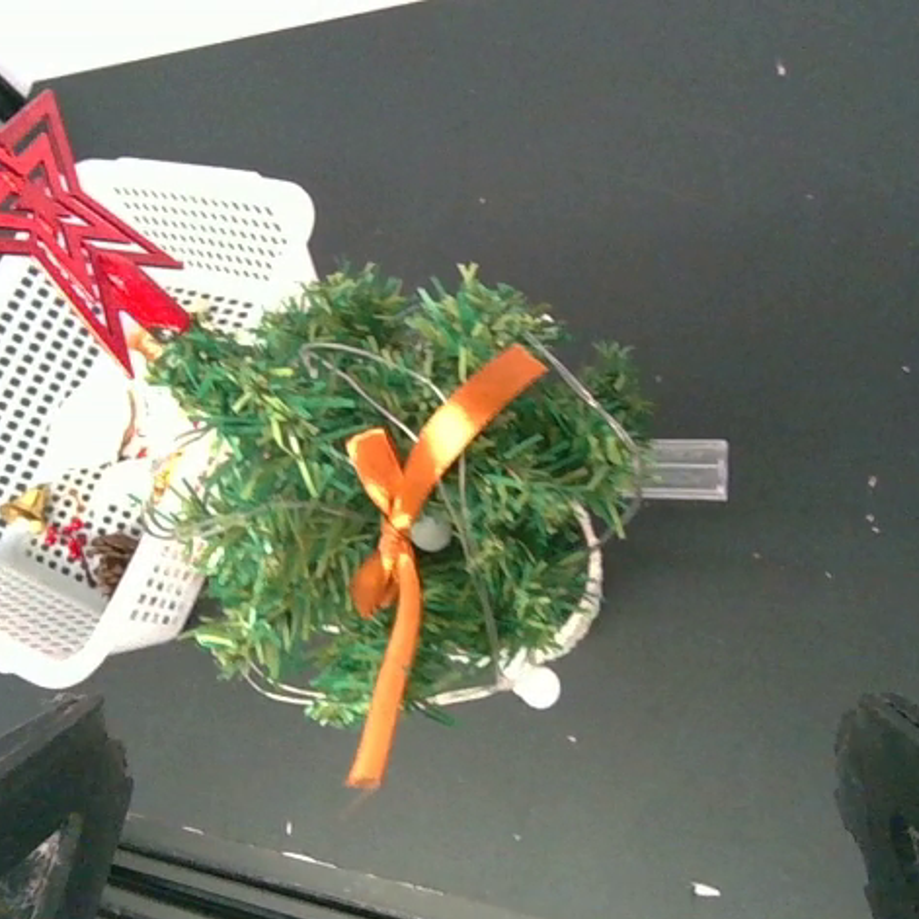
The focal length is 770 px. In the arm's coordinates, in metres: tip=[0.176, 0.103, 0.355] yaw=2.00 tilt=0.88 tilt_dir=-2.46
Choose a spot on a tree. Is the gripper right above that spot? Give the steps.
Tree: pixel (291, 420)
Where the gripper would land: (673, 768)
Offset right in the image ≈ -0.079 m
Offset up in the image ≈ 0.091 m
Image right, in the arm's axes = (cos(yaw), sin(yaw)) = (cos(2.00), sin(2.00)) = (-0.416, 0.909)
Image up, in the arm's axes = (-sin(yaw), cos(yaw)) = (-0.909, -0.416)
Move = offset right × image right + offset up × image up = -0.079 × (-0.416, 0.909) + 0.091 × (-0.909, -0.416) = (-0.050, -0.110) m
New position = tip + move = (0.176, 0.103) + (-0.050, -0.110) = (0.126, -0.007) m
Distance to move = √((-0.050)² + (-0.110)²) = 0.121 m
Lined up (within 0.02 m)? 0.121 ≥ 0.02, so no
